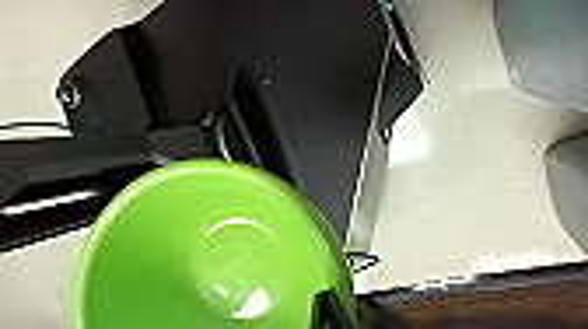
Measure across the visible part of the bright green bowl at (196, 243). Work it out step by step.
True size ~ 12.2 cm
Endpoints: (85, 243), (337, 243)
Size in the image = 337 - 85 = 252 px
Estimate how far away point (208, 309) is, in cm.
17.3
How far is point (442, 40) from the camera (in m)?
0.620
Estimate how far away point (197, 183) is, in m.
0.160
